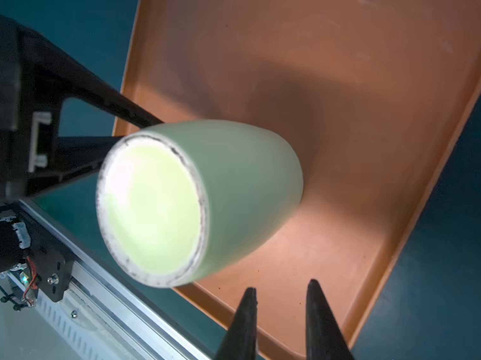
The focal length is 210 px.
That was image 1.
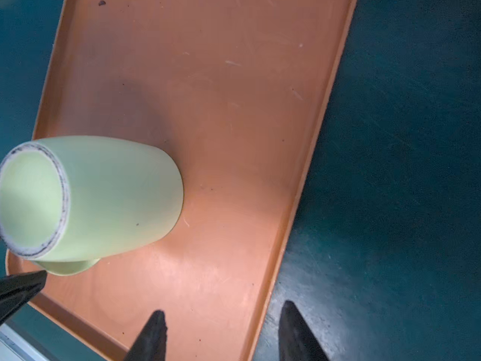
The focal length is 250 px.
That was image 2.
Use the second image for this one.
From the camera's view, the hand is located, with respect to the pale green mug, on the right.
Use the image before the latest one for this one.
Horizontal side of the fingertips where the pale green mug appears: left
